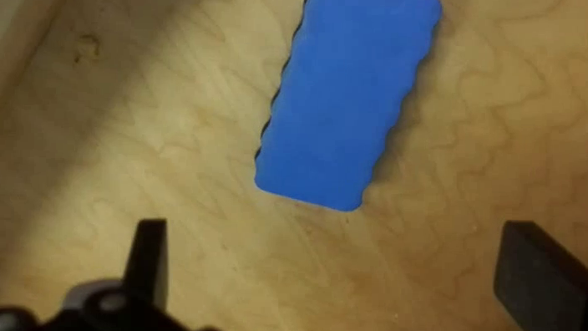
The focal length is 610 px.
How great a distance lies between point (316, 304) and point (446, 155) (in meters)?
0.113

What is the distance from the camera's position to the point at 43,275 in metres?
0.336

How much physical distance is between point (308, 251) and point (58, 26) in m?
0.172

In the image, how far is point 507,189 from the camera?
0.321 metres

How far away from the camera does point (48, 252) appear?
32.9 centimetres

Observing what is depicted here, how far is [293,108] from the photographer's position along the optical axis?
0.901 feet

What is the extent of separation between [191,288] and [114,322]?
0.245 meters

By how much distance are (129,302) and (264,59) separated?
0.187m

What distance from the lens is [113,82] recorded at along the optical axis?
0.927 feet

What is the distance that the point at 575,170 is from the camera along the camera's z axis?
1.041 ft

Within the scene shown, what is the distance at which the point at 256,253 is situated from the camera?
33.5cm

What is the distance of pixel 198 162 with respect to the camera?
0.306 metres

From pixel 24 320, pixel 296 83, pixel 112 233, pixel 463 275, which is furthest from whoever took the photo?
pixel 463 275

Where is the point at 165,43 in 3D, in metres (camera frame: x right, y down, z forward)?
(-0.059, -0.056, 0.275)

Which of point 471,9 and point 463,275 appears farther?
point 463,275

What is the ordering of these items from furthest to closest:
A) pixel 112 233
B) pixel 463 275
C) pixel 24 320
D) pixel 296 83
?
pixel 463 275 → pixel 112 233 → pixel 296 83 → pixel 24 320

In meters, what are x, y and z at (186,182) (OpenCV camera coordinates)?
(-0.055, 0.009, 0.311)

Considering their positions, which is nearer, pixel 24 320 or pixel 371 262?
pixel 24 320

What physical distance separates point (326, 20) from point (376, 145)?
0.063 metres

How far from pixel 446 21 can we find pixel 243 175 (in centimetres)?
11.8

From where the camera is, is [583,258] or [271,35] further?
[583,258]

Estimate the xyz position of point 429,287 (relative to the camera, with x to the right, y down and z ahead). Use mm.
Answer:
(74, 67, 351)

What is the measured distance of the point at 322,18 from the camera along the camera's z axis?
10.06 inches
